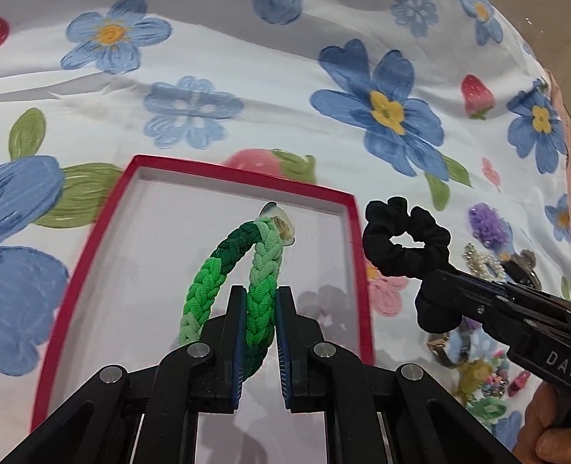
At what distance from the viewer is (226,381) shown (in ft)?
0.239

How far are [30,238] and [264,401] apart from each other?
0.219 metres

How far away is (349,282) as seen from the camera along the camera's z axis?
9.54 inches

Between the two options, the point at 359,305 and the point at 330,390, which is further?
the point at 359,305

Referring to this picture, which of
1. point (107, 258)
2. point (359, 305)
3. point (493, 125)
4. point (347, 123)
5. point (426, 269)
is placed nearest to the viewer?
point (426, 269)

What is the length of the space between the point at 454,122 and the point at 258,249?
582 millimetres

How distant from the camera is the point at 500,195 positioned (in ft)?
1.621

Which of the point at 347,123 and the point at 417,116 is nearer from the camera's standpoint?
the point at 347,123

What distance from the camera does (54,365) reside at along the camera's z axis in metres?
0.125

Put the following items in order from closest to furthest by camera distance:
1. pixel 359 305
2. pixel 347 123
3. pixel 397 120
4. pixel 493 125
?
pixel 359 305
pixel 347 123
pixel 397 120
pixel 493 125

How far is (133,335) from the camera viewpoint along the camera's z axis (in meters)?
0.169

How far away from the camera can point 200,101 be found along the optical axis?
29.1 centimetres

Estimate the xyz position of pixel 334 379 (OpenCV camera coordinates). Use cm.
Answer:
(1.4, 4.0, 7.0)

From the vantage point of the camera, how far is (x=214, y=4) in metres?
0.280

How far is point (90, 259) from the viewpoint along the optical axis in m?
0.175

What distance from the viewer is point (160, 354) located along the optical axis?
16.9cm

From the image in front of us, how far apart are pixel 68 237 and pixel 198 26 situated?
1.011 feet

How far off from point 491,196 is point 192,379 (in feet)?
1.946

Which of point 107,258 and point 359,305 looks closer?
point 107,258

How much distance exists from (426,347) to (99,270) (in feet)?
0.950

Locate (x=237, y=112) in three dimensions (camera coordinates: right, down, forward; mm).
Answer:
(-53, -137, 307)

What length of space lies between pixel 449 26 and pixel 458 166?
11.09 inches

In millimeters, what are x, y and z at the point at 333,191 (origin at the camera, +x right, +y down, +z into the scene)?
(46, -39, 269)
